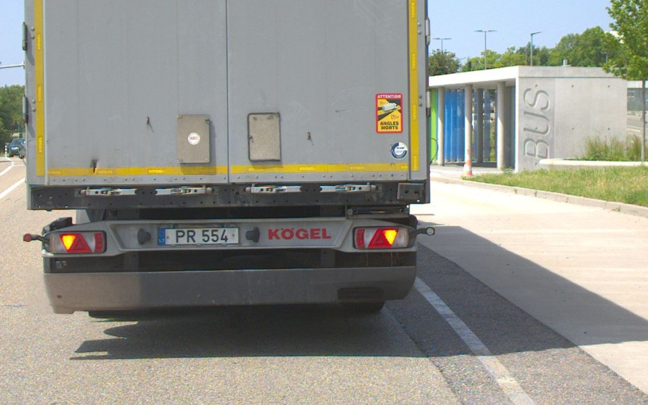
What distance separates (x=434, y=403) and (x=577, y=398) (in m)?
0.82

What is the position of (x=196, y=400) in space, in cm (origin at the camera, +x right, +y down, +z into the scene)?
(-71, 109, 956)

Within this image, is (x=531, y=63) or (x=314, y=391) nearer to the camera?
(x=314, y=391)

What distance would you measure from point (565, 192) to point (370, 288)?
2472 cm

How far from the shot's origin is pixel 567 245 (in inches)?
849

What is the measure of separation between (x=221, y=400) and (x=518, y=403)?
1.67 metres

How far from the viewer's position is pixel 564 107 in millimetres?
49647

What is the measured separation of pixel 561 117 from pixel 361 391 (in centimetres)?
4047

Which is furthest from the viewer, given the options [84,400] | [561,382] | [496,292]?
[496,292]

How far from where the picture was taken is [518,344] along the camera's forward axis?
38.7 ft

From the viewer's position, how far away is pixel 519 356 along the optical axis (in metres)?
11.2

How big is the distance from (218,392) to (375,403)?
0.97 meters

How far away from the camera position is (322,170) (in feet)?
34.6

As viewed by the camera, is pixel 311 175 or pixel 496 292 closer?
pixel 311 175

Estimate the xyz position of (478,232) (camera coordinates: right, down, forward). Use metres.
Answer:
(2.15, 0.42, 23.83)

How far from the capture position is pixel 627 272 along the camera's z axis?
17.5 meters

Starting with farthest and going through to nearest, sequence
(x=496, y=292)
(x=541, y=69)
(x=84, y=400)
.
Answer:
(x=541, y=69) > (x=496, y=292) > (x=84, y=400)

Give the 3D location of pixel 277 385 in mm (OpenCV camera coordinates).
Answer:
(-270, 1058, 9986)

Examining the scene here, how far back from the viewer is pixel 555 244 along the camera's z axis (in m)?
21.6

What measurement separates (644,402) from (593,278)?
747 centimetres

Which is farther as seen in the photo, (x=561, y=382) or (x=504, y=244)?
(x=504, y=244)

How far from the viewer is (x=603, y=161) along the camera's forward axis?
43113 mm

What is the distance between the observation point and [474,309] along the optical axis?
45.7 feet
